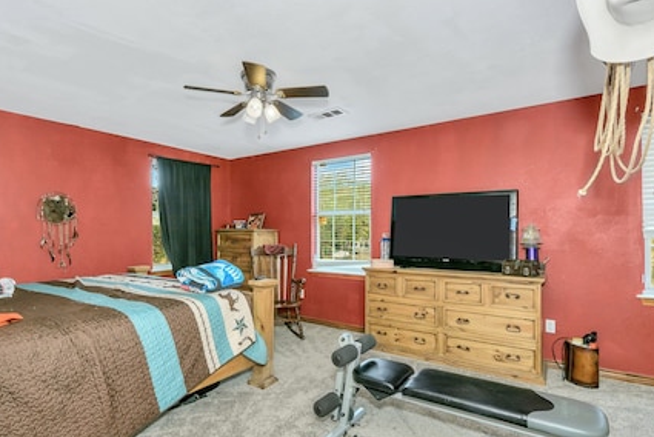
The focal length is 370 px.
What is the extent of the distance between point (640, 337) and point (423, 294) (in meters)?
1.71

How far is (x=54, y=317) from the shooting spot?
2018 mm

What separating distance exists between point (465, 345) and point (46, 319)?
10.6ft

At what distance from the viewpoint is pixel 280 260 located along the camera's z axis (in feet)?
16.2

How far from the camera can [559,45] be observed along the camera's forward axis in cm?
252

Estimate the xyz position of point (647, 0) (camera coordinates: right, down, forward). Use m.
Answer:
(0.99, -0.67, 1.29)

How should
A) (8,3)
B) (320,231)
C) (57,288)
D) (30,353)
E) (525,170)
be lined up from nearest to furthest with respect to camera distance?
(30,353) < (8,3) < (57,288) < (525,170) < (320,231)

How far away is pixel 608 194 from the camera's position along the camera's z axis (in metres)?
3.30

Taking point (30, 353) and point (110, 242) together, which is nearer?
point (30, 353)

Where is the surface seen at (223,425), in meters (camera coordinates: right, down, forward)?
(-0.66, 1.31, 2.21)

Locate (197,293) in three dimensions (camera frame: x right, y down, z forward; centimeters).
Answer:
(-100, 58, 275)

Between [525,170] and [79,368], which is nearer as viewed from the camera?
[79,368]

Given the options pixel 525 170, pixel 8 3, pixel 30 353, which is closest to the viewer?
pixel 30 353

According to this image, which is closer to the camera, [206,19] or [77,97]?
[206,19]

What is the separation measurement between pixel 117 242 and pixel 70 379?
2.96 meters

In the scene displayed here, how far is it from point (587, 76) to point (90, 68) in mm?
3644

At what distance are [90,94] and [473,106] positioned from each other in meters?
3.41

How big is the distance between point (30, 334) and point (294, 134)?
3.35 m

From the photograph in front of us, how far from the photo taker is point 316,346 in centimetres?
388

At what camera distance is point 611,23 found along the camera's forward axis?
4.63ft

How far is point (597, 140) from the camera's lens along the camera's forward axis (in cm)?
144

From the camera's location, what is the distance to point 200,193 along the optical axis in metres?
5.31

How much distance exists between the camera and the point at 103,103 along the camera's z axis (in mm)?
3398
